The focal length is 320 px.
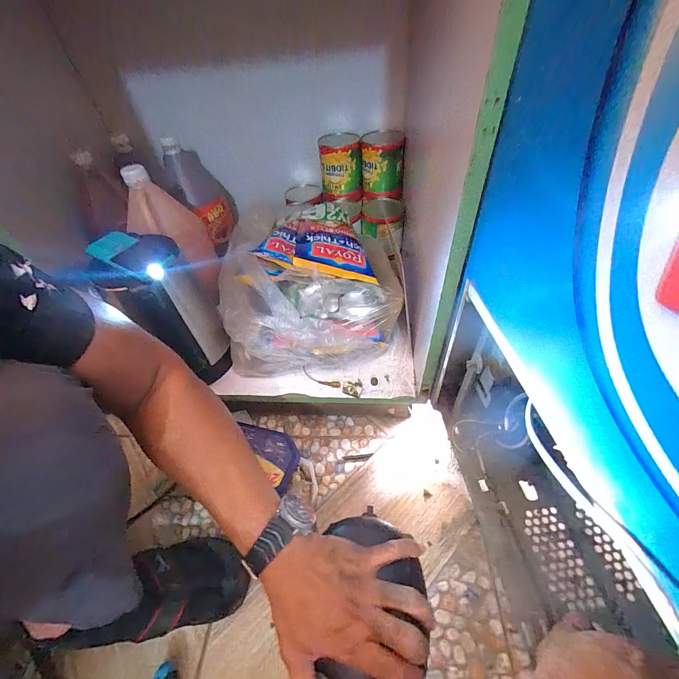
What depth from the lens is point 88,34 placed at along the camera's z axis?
67.5cm

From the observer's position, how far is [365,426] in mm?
633

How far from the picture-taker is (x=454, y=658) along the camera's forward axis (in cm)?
41.1

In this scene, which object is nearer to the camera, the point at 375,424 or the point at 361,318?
the point at 361,318

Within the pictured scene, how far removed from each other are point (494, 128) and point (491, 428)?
400 mm

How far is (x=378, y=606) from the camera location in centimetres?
29.1

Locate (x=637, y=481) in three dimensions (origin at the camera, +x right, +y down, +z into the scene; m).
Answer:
(0.159, 0.076, 0.171)

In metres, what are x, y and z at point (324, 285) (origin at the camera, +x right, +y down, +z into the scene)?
(-0.026, -0.091, 0.540)

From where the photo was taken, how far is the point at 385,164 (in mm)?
738

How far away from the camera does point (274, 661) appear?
42.2 centimetres

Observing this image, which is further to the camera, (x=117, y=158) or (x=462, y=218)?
(x=117, y=158)

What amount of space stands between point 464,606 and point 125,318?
566 mm

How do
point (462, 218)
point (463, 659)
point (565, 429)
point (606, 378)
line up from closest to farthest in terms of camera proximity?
point (606, 378)
point (565, 429)
point (462, 218)
point (463, 659)

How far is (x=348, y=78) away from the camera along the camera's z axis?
22.98 inches

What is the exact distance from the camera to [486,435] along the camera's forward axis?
0.49 m

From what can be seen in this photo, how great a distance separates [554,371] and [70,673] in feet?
2.25

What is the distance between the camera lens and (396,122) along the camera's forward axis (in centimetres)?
77.4

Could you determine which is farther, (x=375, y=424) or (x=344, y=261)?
(x=375, y=424)

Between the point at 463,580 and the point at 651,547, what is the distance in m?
0.38

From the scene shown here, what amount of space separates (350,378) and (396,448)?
0.534ft

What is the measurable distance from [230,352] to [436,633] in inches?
20.45

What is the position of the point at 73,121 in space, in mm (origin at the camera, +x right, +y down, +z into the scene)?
(-589, -483, 709)

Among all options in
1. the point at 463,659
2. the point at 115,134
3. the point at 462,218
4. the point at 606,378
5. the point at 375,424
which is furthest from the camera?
the point at 115,134
